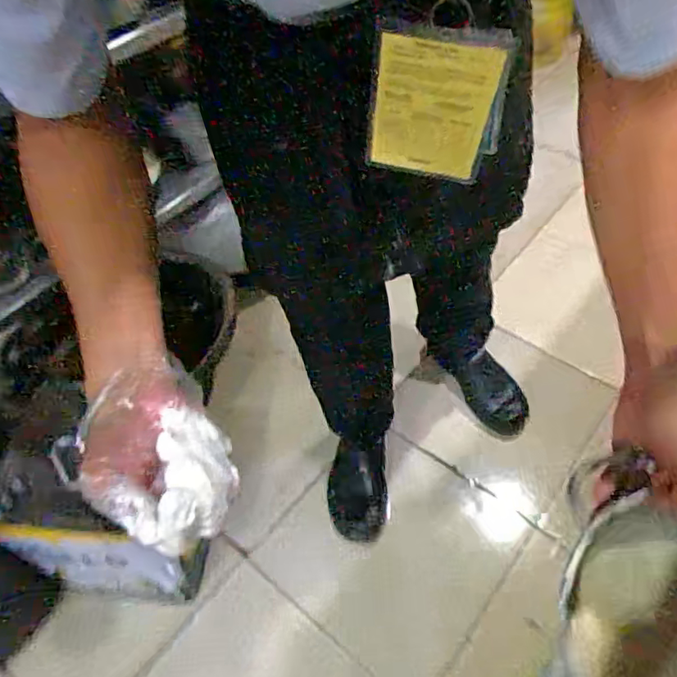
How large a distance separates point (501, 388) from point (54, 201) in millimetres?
1004

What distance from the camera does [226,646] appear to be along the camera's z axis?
0.990m

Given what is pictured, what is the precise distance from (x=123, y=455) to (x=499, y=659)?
0.835 meters

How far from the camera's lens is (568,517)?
107.7 cm

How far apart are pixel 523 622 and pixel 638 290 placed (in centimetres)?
74.8

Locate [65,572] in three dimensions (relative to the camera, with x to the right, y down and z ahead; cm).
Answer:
(-42.7, 36.6, 86.5)

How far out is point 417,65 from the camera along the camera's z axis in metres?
0.368

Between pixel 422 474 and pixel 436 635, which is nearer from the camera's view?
pixel 436 635

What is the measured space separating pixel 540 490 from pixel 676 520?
719 mm

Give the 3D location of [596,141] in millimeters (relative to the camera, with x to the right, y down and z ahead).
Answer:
(209, -160, 449)

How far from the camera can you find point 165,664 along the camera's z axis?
939mm

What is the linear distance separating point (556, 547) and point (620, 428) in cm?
66.3

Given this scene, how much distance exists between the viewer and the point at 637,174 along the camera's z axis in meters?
0.437

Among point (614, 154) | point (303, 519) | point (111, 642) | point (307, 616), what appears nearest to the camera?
point (614, 154)

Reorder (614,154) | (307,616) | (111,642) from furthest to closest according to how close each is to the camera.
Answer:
(307,616) → (111,642) → (614,154)

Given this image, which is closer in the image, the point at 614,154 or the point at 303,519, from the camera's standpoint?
the point at 614,154

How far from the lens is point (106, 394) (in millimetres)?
400

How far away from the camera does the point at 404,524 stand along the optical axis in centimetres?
110.8

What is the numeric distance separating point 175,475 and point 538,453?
3.288 feet

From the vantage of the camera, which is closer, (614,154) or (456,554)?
(614,154)

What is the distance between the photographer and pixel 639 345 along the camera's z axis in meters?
0.469

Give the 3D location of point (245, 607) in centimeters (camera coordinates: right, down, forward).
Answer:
(-17.4, 50.3, 103.3)

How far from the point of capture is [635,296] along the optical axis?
1.521ft
